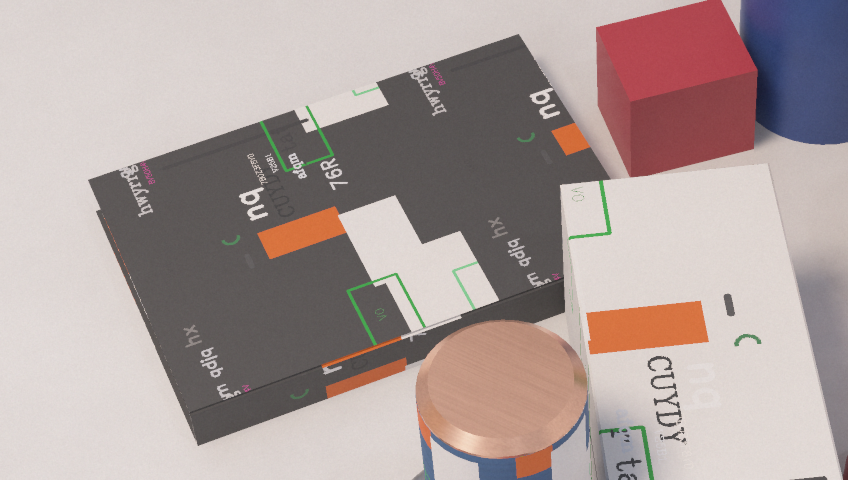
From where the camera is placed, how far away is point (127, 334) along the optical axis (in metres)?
0.957

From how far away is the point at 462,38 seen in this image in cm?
105.0

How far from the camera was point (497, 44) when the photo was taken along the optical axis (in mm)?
1019

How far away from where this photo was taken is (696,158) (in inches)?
39.08

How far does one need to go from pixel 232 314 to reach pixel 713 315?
19.1cm

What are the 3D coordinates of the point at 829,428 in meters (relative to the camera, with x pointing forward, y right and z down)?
(0.815, 0.133, 0.062)

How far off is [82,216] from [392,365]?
0.153 meters

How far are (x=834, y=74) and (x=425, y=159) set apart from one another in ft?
0.534

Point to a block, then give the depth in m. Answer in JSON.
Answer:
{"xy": [676, 88], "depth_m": 0.960}

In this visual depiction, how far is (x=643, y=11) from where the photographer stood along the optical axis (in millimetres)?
1054

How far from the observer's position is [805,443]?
31.93 inches

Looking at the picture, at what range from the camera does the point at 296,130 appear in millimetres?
995

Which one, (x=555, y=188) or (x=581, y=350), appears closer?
(x=581, y=350)

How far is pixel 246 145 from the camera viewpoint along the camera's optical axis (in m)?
0.991

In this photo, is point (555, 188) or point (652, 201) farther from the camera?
point (555, 188)

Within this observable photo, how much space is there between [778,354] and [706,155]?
173 millimetres

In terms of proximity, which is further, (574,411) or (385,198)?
(385,198)

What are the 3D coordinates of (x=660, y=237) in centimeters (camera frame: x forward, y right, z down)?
(87.3, 8.3, -0.1)
